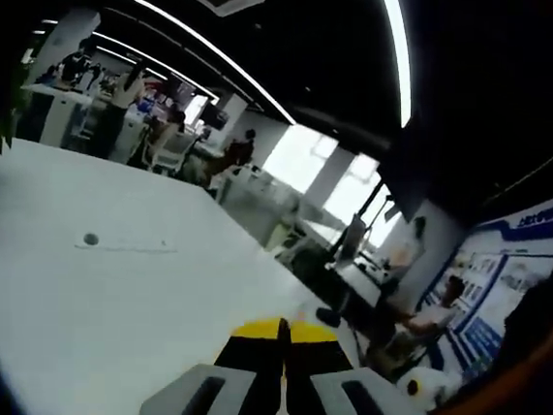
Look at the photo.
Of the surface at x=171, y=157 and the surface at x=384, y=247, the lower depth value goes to the surface at x=171, y=157.
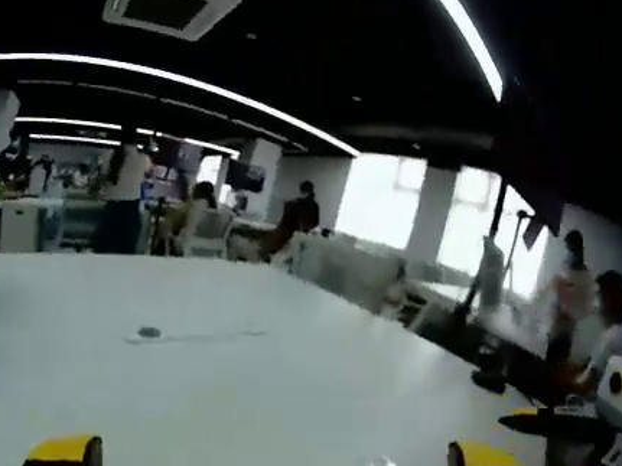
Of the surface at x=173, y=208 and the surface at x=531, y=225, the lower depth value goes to the surface at x=531, y=225.
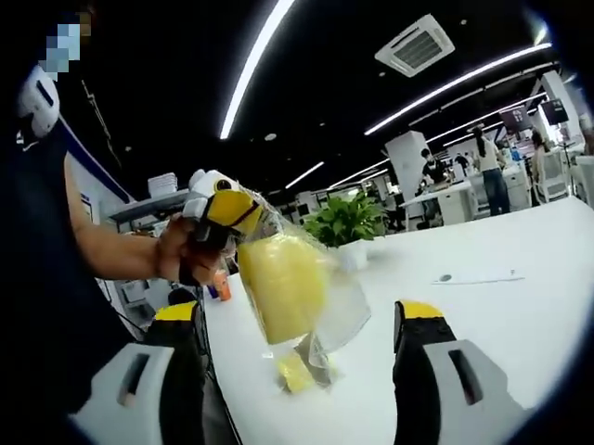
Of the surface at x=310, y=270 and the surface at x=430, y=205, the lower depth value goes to the surface at x=310, y=270.
